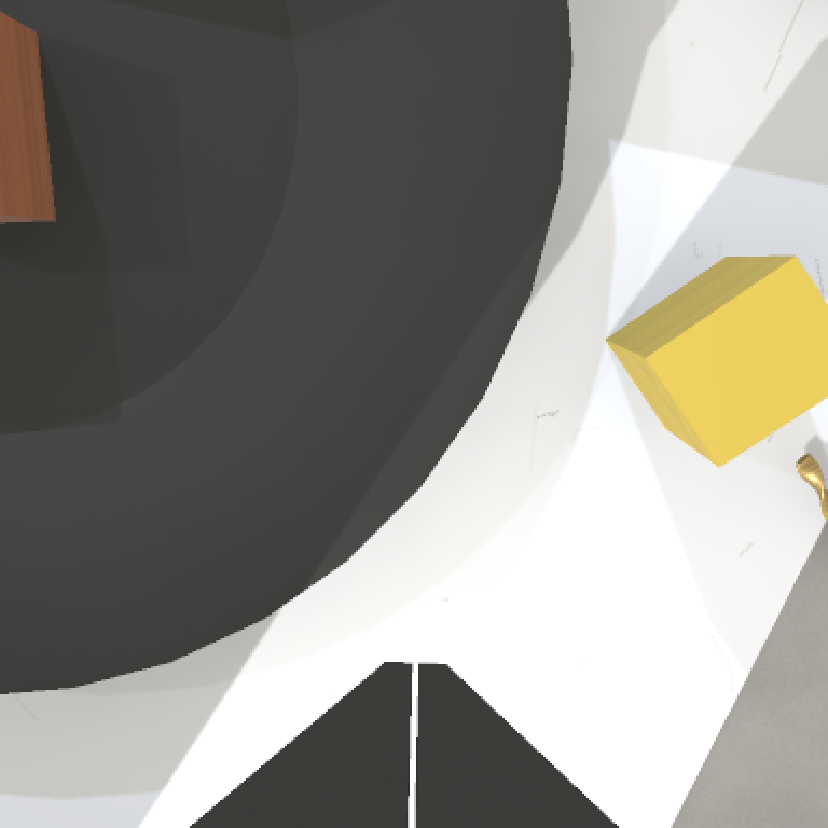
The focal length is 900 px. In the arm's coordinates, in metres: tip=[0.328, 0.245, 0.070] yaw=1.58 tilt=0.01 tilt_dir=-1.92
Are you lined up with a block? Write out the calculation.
Block: at (738, 354)
Where the gripper would land: (422, 538)
Error right in the picture ≈ 0.051 m
Error up in the picture ≈ 0.045 m
Picture right, in the arm's axes = (cos(yaw), sin(yaw)) = (cos(1.58), sin(1.58)) = (-0.009, 1.000)
Picture up, in the arm's axes = (-sin(yaw), cos(yaw)) = (-1.000, -0.009)
Move = error right × picture right + error up × picture up = 0.051 × (-0.009, 1.000) + 0.045 × (-1.000, -0.009) = (-0.045, 0.051) m
Target = tip + move = (0.328, 0.245) + (-0.045, 0.051) = (0.283, 0.296) m
Length of the move = √((-0.045)² + 0.051²) = 0.068 m
Lined up (within 0.02 m)? 0.068 ≥ 0.02, so no
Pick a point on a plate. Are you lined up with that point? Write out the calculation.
Plate: at (192, 328)
Where the gripper would land: (422, 538)
Error right in the picture ≈ -0.048 m
Error up in the picture ≈ 0.044 m
Picture right, in the arm's axes = (cos(yaw), sin(yaw)) = (cos(1.58), sin(1.58)) = (-0.009, 1.000)
Picture up, in the arm's axes = (-sin(yaw), cos(yaw)) = (-1.000, -0.009)
Move = error right × picture right + error up × picture up = -0.048 × (-0.009, 1.000) + 0.044 × (-1.000, -0.009) = (-0.044, -0.048) m
Target = tip + move = (0.328, 0.245) + (-0.044, -0.048) = (0.284, 0.197) m
Length of the move = √((-0.044)² + (-0.048)²) = 0.065 m
Lined up (within 0.02 m)? 0.065 ≥ 0.02, so no
